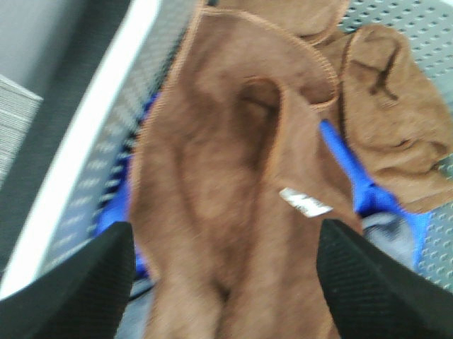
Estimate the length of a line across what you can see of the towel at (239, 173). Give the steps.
Physical span ≈ 14.4 cm
Opposite edges: (131, 173), (343, 173)
Span in the image = 343 - 131 = 212 px
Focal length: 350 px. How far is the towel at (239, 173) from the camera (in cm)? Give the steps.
Depth = focal length × physical span / span in the image = 350 × 14.4 / 212 = 23.8 cm
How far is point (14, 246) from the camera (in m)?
0.296
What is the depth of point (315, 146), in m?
0.218
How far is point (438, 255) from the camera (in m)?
0.276
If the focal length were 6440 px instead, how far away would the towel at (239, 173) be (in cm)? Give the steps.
Depth = focal length × physical span / span in the image = 6440 × 14.4 / 212 = 437.4 cm
